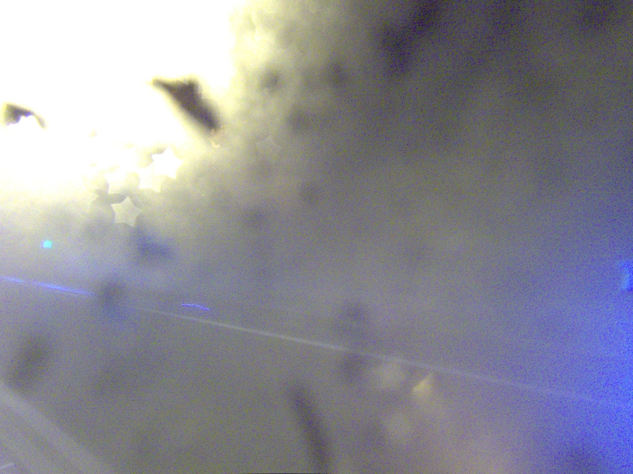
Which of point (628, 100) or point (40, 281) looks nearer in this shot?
point (628, 100)

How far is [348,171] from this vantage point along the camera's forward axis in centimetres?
738

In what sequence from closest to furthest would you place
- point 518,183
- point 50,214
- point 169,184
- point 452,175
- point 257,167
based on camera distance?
point 518,183 < point 452,175 < point 257,167 < point 169,184 < point 50,214

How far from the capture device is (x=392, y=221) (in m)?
6.88

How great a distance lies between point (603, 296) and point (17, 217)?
2369 cm

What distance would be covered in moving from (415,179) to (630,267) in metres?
2.95

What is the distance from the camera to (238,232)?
9243 millimetres

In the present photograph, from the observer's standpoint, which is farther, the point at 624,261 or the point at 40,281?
the point at 40,281

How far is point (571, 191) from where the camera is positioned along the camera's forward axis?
5393mm

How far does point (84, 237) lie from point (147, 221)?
471 cm

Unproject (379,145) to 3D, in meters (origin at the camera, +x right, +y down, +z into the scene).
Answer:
(1.08, -1.55, 6.95)

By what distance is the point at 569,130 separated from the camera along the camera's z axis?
5.38 metres

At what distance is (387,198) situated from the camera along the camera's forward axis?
22.7ft

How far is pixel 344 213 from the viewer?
24.4 ft

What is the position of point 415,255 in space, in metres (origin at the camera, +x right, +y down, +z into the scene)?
(1.62, 0.30, 6.61)

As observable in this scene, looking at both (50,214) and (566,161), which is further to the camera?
(50,214)

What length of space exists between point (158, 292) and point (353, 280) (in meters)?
6.19

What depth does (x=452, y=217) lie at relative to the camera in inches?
248

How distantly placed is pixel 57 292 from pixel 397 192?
411 inches

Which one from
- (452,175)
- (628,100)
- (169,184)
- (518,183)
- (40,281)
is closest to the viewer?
(628,100)

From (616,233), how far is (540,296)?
1133 millimetres

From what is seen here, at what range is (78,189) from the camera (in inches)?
564

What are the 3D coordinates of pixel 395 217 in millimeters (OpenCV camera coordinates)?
(1330, -331, 6862)
